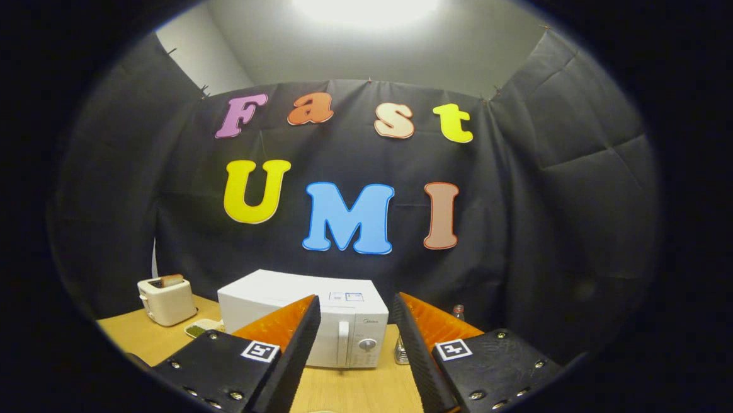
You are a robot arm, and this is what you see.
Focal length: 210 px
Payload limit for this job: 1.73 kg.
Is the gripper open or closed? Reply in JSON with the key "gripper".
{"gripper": "open"}
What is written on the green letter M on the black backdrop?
The letter M is blue, not green.
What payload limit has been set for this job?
1.73 kg
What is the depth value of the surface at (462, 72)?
144.8 cm
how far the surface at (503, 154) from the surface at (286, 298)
107.0 cm
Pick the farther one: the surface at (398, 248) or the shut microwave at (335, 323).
the surface at (398, 248)
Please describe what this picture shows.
A wide-angle view from a gripper shows a wooden table with a white microwave and a toaster in front of a black cloth that has colourful letters spelling "Fast UMI".
